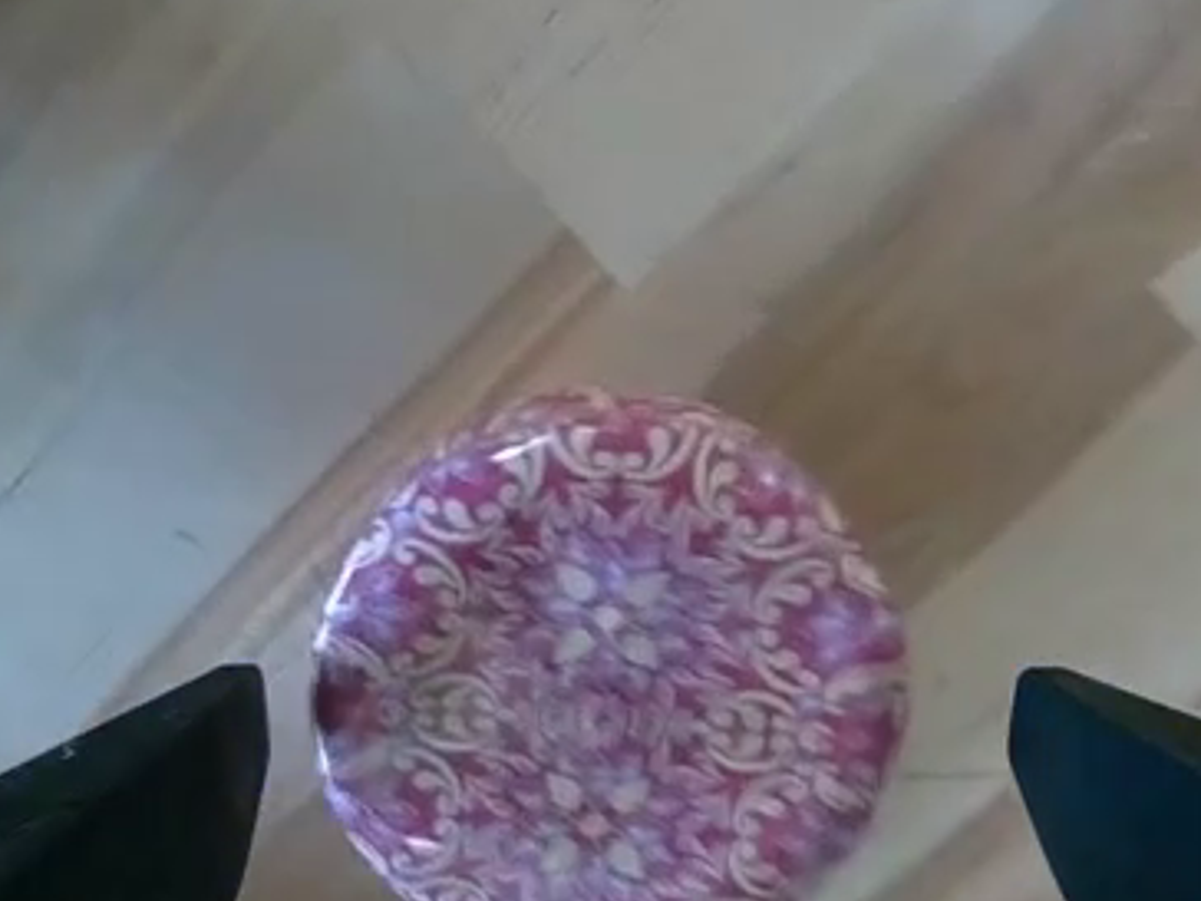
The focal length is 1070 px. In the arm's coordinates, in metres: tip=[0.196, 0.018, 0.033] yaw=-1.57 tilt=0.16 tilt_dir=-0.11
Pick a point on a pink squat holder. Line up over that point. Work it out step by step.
Pink squat holder: at (612, 678)
Spot straight below the gripper: (639, 730)
Error right in the picture ≈ -0.003 m
Error up in the picture ≈ 0.006 m
Picture right, in the arm's axes = (cos(yaw), sin(yaw)) = (cos(-1.57), sin(-1.57)) = (0.001, -1.000)
Picture up, in the arm's axes = (-sin(yaw), cos(yaw)) = (1.000, 0.001)
Move = error right × picture right + error up × picture up = -0.003 × (0.001, -1.000) + 0.006 × (1.000, 0.001) = (0.006, 0.003) m
Target = tip + move = (0.196, 0.018) + (0.006, 0.003) = (0.202, 0.021) m
Length of the move = √(0.006² + 0.003²) = 0.007 m
Lined up to begin with (within 0.02 m)? 0.007 < 0.02, so yes
